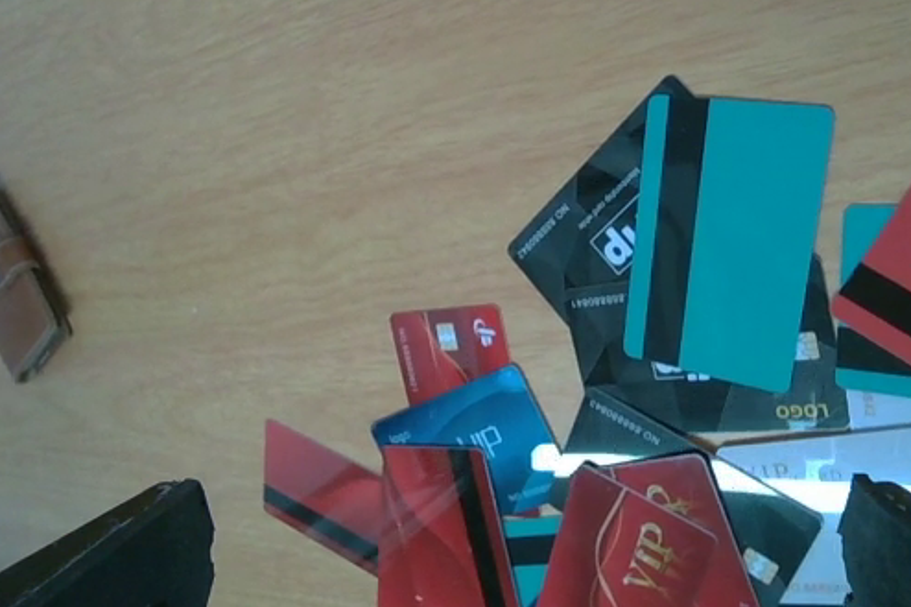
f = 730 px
Moving the leather over to the card requires a horizontal shift in the frame to the right.
Toward the card, the leather must move in the image in this vertical direction: up.
the depth move for the card to reach the leather, relative to the camera, is farther
